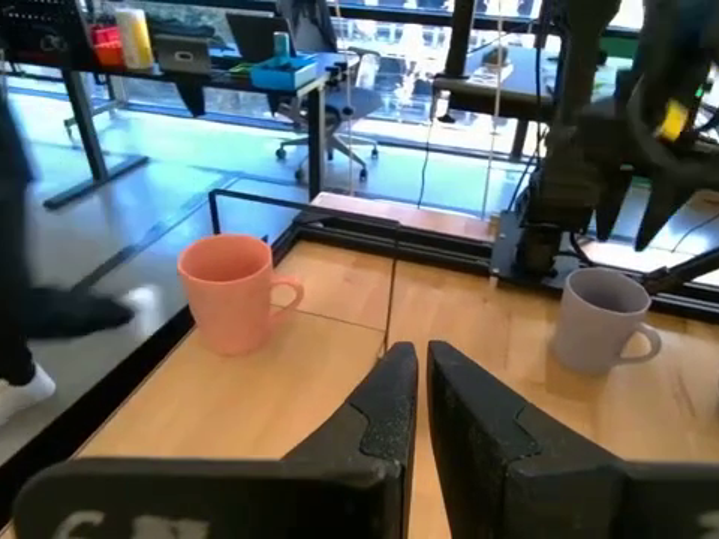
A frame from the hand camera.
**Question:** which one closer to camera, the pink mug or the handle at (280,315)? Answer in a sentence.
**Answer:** The pink mug is closer to the camera.

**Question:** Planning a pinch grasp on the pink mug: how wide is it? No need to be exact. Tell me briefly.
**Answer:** Maybe 12 cm.

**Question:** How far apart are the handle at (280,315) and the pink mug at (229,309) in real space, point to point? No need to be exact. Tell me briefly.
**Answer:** 10 cm

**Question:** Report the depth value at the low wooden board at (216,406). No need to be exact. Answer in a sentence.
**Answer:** I'd estimate 45 cm.

